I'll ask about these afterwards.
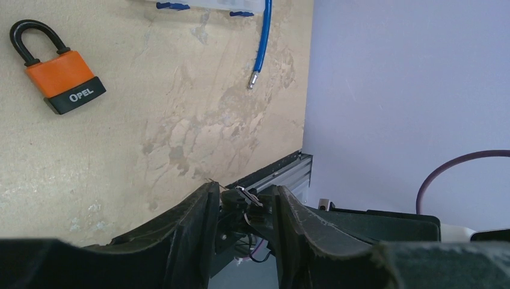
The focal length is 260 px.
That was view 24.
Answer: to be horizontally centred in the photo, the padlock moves right.
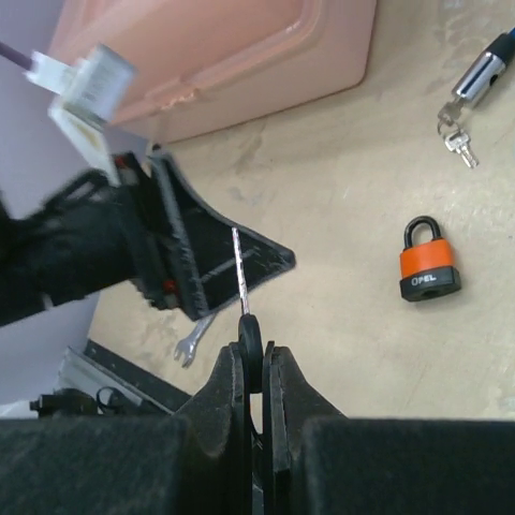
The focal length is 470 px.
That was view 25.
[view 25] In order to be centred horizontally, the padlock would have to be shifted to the left.
